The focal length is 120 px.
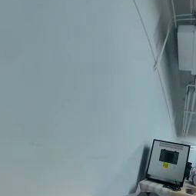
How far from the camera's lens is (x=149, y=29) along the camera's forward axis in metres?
1.133

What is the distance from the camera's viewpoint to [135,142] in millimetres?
970

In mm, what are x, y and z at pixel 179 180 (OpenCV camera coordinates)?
(744, 793, 723)

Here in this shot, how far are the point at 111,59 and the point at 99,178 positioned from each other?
734mm

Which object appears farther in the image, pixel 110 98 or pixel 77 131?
pixel 110 98

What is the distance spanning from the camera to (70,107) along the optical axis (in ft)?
1.758

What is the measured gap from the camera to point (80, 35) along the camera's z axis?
568 millimetres

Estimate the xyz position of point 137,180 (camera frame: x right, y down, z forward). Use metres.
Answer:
(0.370, 0.891, 1.002)

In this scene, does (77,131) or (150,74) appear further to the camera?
(150,74)

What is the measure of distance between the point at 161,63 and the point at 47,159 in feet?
5.738

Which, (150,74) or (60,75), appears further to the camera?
(150,74)

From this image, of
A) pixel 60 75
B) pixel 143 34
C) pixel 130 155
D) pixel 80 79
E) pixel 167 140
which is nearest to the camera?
pixel 60 75

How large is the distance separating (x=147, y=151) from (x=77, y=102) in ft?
3.810

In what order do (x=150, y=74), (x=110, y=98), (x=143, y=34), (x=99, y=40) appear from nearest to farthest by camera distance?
(x=99, y=40) → (x=110, y=98) → (x=143, y=34) → (x=150, y=74)

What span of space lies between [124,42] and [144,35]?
39.0 cm

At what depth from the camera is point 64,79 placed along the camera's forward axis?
0.519 metres

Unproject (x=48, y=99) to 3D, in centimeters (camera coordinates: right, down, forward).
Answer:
(-18.5, 0.0, 46.9)

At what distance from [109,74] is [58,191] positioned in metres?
0.657

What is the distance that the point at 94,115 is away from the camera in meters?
0.634

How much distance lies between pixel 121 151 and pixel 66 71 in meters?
0.657

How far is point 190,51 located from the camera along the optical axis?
59.56 inches

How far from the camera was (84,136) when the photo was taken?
0.579 meters

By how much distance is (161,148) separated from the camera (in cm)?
99.2
